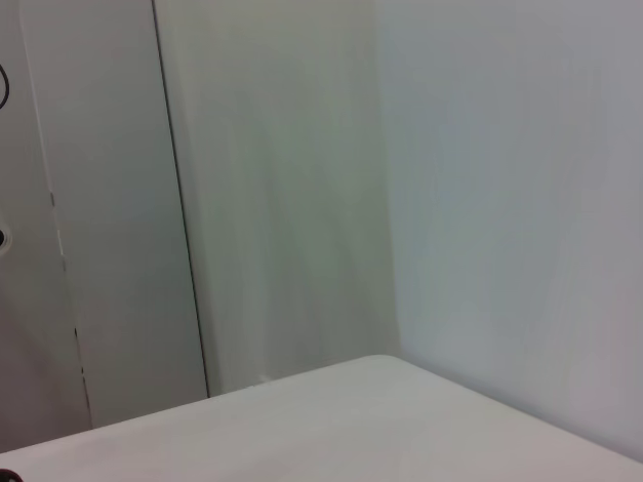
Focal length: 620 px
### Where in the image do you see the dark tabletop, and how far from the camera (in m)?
I can't find the dark tabletop in this picture.

